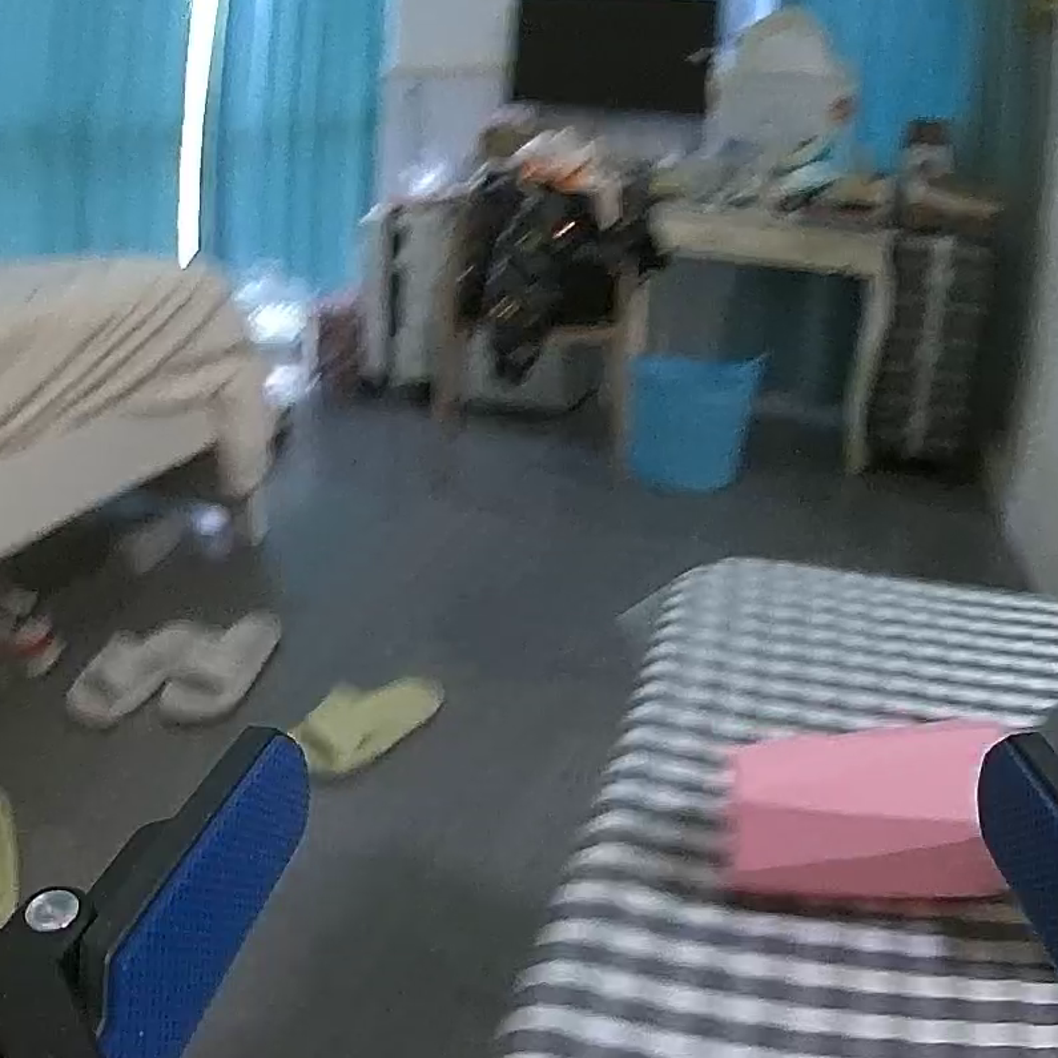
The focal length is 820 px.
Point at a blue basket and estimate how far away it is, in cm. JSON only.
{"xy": [688, 406], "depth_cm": 197.6}
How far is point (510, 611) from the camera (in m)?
1.457
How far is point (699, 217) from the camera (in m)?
2.210
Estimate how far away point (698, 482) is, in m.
2.068
